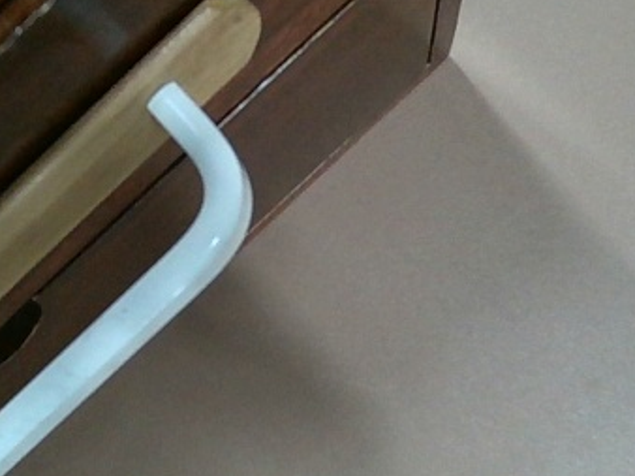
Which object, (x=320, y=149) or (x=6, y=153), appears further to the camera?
(x=320, y=149)

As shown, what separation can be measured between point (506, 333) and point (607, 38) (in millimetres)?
119

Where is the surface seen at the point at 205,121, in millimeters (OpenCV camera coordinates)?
(-23, -23, 147)

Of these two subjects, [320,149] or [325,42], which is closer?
[325,42]

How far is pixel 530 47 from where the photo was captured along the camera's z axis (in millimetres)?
292

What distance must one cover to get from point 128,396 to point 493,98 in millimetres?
185

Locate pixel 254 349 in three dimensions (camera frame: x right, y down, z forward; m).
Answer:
(-0.025, 0.044, 0.284)

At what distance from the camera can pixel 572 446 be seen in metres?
0.27

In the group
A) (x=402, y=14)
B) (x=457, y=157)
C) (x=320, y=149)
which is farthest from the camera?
(x=457, y=157)

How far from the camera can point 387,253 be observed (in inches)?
11.20

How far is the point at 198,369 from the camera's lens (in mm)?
285

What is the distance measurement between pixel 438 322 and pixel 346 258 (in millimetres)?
43

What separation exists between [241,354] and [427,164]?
4.08 inches

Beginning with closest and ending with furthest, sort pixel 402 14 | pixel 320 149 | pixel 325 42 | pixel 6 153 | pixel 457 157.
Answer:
pixel 6 153 < pixel 325 42 < pixel 402 14 < pixel 320 149 < pixel 457 157

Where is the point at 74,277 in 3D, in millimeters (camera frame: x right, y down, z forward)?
(-67, 11, 197)

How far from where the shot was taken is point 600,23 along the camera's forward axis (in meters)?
0.29

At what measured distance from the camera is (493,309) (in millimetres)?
278

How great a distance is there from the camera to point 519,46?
292 millimetres

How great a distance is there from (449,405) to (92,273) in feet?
0.47

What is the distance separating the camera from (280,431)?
27.8 cm

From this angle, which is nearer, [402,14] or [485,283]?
[402,14]

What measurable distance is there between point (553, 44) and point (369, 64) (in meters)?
0.09

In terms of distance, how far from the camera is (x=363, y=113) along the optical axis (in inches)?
10.72
